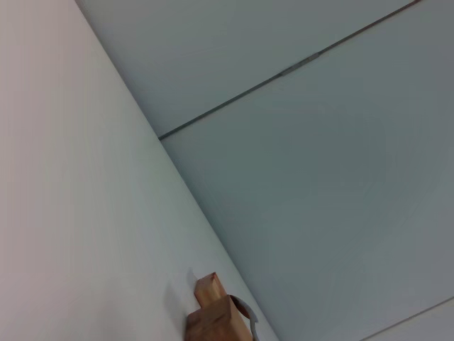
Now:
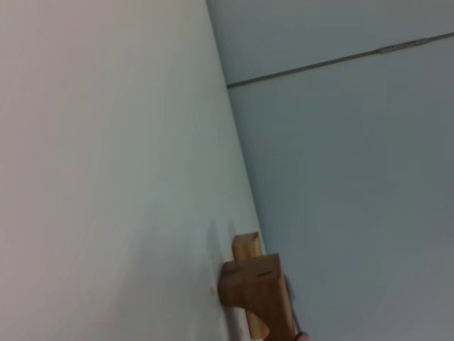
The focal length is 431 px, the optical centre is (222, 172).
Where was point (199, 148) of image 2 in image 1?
[140, 224]
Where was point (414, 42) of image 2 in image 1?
[308, 59]
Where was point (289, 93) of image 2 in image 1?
[216, 129]
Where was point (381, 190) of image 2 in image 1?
[321, 188]
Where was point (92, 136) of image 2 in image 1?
[38, 288]
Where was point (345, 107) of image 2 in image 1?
[268, 128]
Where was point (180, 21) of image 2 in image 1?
[95, 119]
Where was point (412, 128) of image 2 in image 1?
[330, 130]
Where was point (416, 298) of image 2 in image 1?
[381, 272]
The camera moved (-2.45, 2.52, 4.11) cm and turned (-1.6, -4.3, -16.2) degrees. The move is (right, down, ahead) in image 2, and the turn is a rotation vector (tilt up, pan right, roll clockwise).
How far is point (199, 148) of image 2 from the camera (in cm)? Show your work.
Same point in image 1: (140, 224)
Lens distortion: small
With the camera's turn undone = (140, 224) rotated by (1.6, 4.3, 16.2) degrees = (163, 191)
Parallax in y = 191 - 148 = 43 px
Pixels from centre = 191 - 172 = 19 px
Depth = (focal length * move down - pixels from centre * move ahead) / parallax = (431 * 2.52 - 19 * 4.11) / 43 = (1086.12 - 78.09) / 43 = 1008.03 / 43 = 23.4 cm
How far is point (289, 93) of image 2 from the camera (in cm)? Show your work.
Same point in image 1: (216, 129)
Lens distortion: small
With the camera's turn undone = (216, 129) rotated by (1.6, 4.3, 16.2) degrees = (262, 121)
Parallax in y = 121 - 93 = 28 px
Pixels from centre = 121 - 172 = -51 px
Depth = (focal length * move down - pixels from centre * move ahead) / parallax = (431 * 2.52 - (-51) * 4.11) / 28 = (1086.12 - (-209.61)) / 28 = 1295.73 / 28 = 46.3 cm
